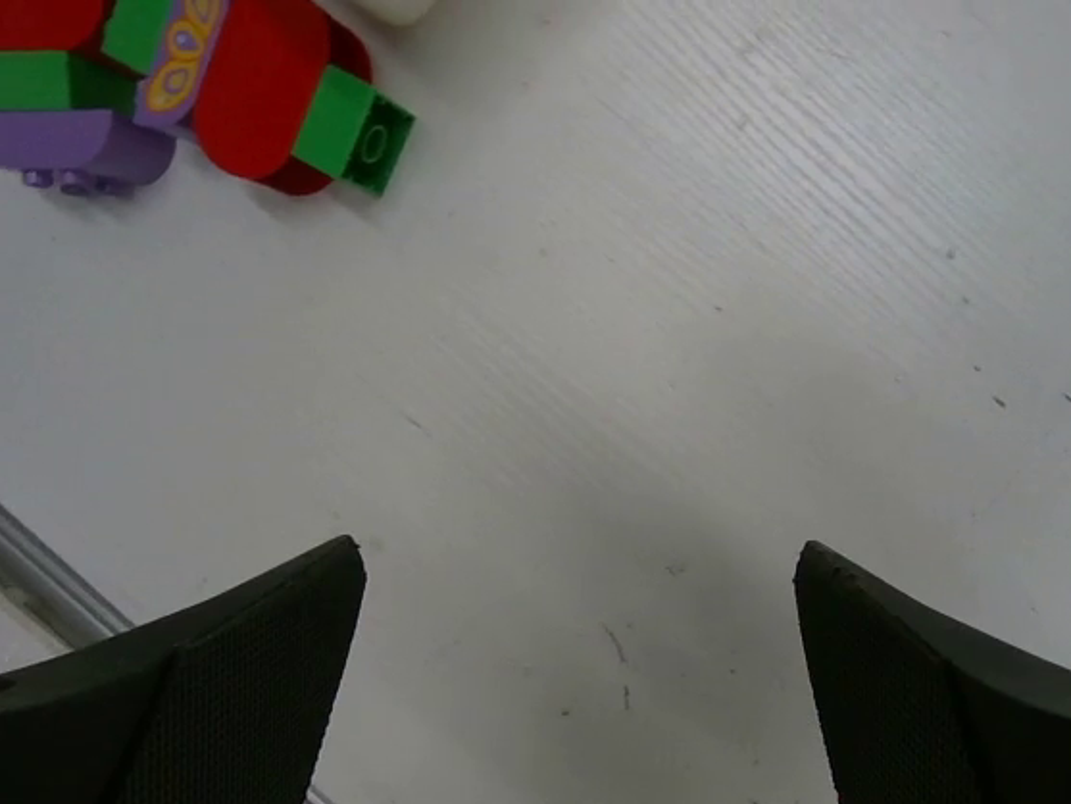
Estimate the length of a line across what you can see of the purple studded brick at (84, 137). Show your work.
Real size ≈ 2.0 cm
Edges: (84, 110), (84, 172)
Size in the image = 172 - 110 = 62 px
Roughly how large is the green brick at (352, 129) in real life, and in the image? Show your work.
Real size ≈ 3.4 cm
Edges: (308, 110), (401, 151)
Size in the image = √((401 - 308)² + (151 - 110)²) = 102 px
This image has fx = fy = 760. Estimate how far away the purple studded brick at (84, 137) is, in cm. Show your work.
Distance from the camera = focal length × real size / size in the image = 760 × 2.0 / 62 = 24.5 cm
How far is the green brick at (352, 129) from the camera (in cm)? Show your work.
Distance from the camera = focal length × real size / size in the image = 760 × 3.4 / 102 = 25.3 cm
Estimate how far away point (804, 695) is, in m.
0.28
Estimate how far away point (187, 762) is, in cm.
8.9
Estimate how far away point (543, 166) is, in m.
0.27
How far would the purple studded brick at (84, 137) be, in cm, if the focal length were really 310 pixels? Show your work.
Distance from the camera = focal length × real size / size in the image = 310 × 2.0 / 62 = 10.0 cm
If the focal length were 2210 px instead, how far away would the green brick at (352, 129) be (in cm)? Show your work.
Distance from the camera = focal length × real size / size in the image = 2210 × 3.4 / 102 = 73.7 cm
